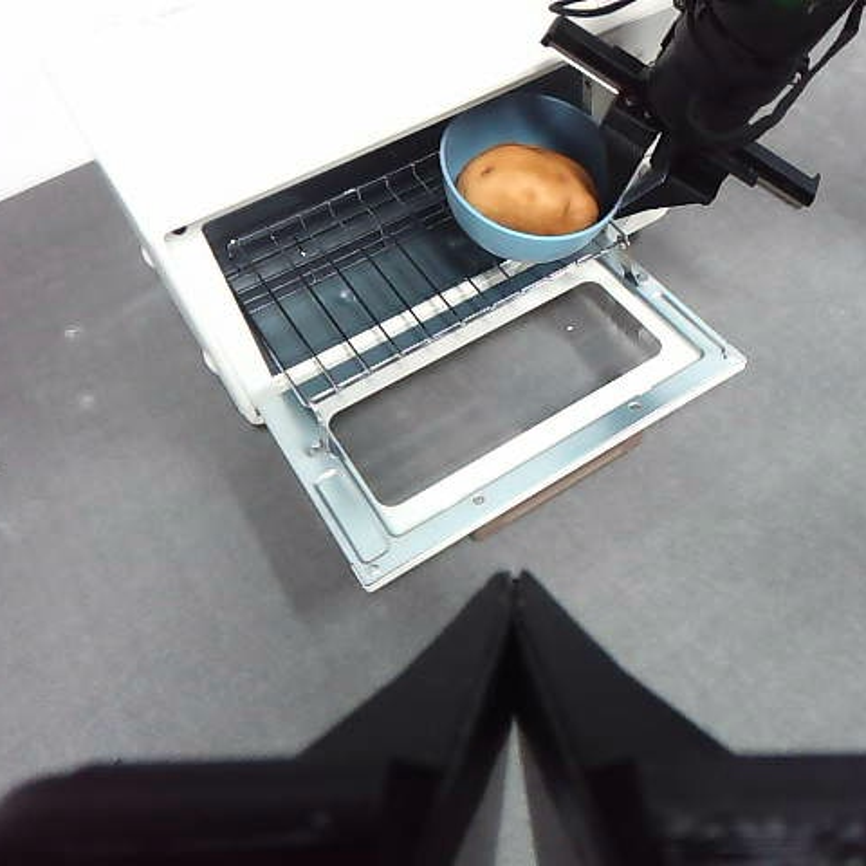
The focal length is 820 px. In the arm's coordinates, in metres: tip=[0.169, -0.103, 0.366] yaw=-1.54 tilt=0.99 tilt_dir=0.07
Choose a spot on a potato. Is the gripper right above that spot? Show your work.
Potato: at (531, 190)
Where the gripper would land: below the picture
Gap right in the picture ≈ 0.001 m
Gap up in the picture ≈ 0.370 m
Picture right, in the arm's axes = (cos(yaw), sin(yaw)) = (cos(-1.54), sin(-1.54)) = (0.031, -1.000)
Picture up, in the arm's axes = (-sin(yaw), cos(yaw)) = (1.000, 0.031)
Move = gap right * picture right + gap up * picture up = 0.001 * (0.031, -1.000) + 0.370 * (1.000, 0.031) = (0.370, 0.010) m
Target = tip + move = (0.169, -0.103) + (0.370, 0.010) = (0.539, -0.093) m
Length of the move = sqrt(0.370^2 + 0.010^2) = 0.370 m
Lined up (within 0.02 m)? 0.370 >= 0.02, so no
